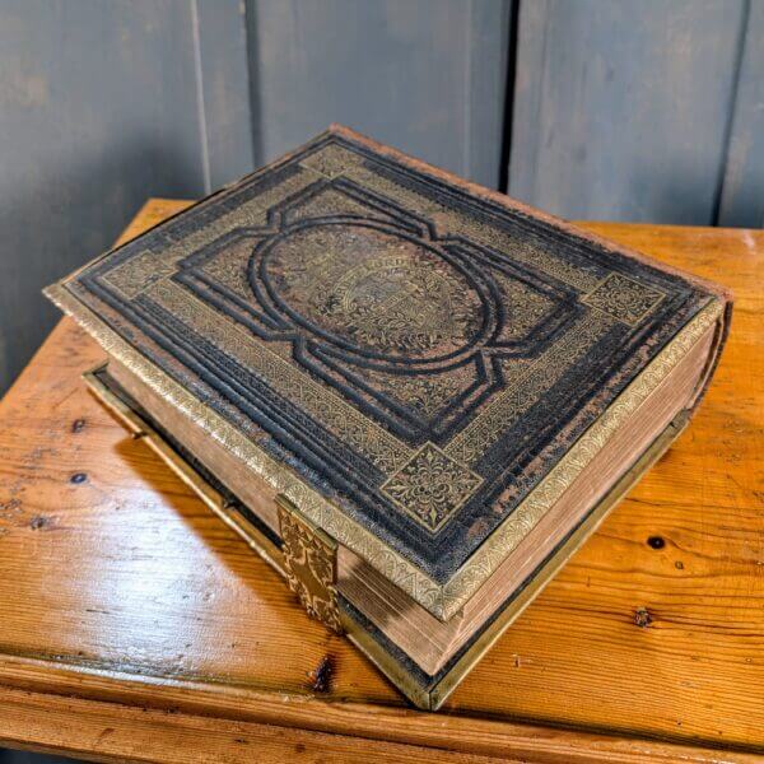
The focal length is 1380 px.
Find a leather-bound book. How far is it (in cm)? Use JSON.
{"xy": [399, 386], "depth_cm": 73.3}
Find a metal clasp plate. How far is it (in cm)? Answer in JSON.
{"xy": [310, 564], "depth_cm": 71.0}
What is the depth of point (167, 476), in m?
0.826
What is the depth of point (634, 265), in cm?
80.2
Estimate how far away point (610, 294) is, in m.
0.785
